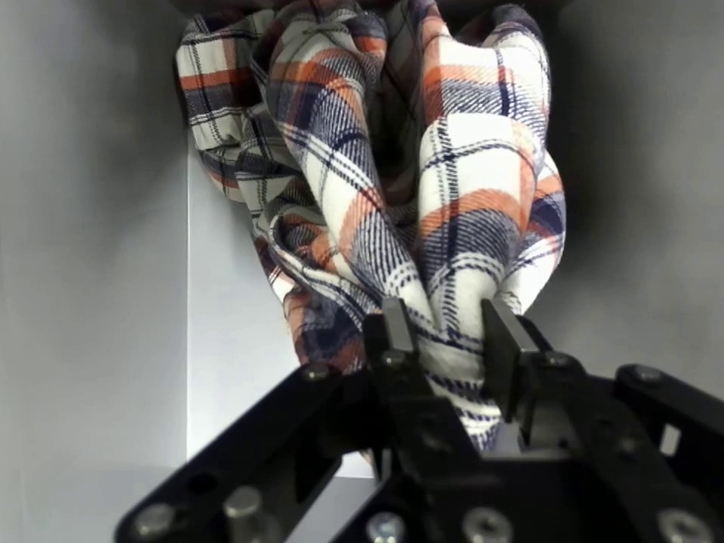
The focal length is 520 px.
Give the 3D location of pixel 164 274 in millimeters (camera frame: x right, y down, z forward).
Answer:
(-208, 4, 538)

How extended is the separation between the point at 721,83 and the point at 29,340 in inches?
15.54

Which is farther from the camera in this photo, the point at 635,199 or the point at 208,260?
the point at 208,260

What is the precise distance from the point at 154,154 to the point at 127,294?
0.138 metres

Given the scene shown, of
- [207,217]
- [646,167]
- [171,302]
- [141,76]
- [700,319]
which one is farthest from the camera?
[207,217]

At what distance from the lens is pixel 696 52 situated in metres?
0.280

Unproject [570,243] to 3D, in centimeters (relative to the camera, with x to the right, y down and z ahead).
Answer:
(16.3, -2.2, 41.1)

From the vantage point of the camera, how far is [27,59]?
0.276 m

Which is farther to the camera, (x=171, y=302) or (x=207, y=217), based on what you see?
(x=207, y=217)

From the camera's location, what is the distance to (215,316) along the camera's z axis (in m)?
0.641

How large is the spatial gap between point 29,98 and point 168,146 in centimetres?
24.3

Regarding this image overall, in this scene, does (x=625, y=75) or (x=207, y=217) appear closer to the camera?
(x=625, y=75)

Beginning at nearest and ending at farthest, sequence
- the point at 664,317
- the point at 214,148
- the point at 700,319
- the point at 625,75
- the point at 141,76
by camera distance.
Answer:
1. the point at 700,319
2. the point at 664,317
3. the point at 625,75
4. the point at 141,76
5. the point at 214,148

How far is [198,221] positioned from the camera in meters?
0.612

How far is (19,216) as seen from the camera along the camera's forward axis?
0.278 meters

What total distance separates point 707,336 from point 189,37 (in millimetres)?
462

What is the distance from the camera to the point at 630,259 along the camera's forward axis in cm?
32.9

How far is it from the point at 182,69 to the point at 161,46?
3.7 cm

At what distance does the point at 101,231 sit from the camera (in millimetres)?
379

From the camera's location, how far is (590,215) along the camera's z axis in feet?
1.258

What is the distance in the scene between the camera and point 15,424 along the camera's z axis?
285 millimetres

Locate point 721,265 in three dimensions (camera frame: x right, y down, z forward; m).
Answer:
(0.172, -0.003, 0.254)

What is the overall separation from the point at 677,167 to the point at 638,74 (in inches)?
3.12
